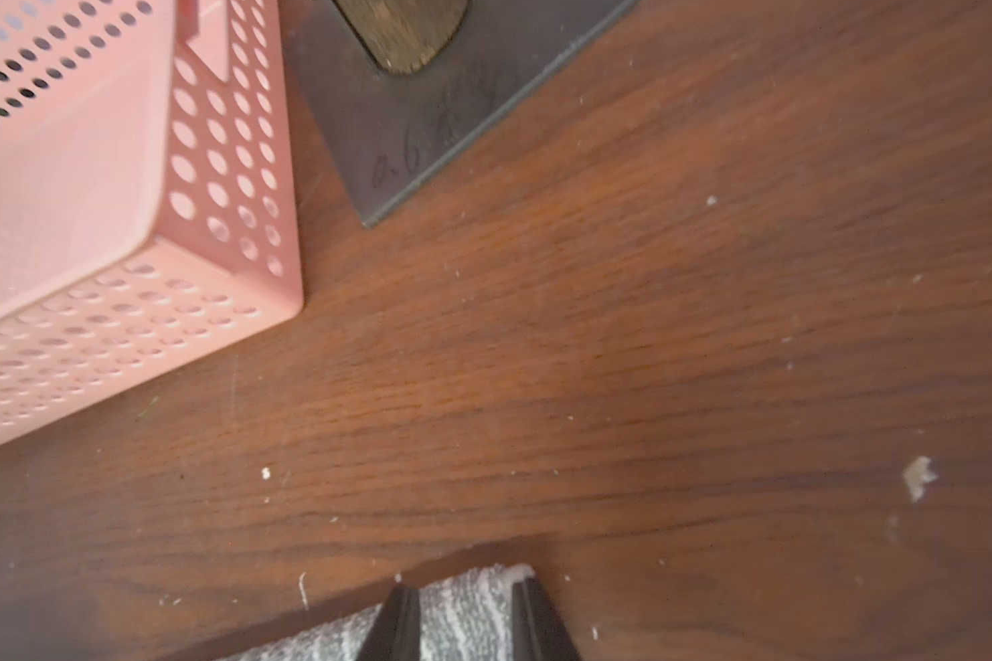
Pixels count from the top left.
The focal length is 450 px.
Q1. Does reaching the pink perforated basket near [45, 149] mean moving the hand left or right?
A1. left

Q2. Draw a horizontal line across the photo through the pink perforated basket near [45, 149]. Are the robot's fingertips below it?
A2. yes

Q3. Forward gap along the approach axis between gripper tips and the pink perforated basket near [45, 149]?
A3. 30.7cm

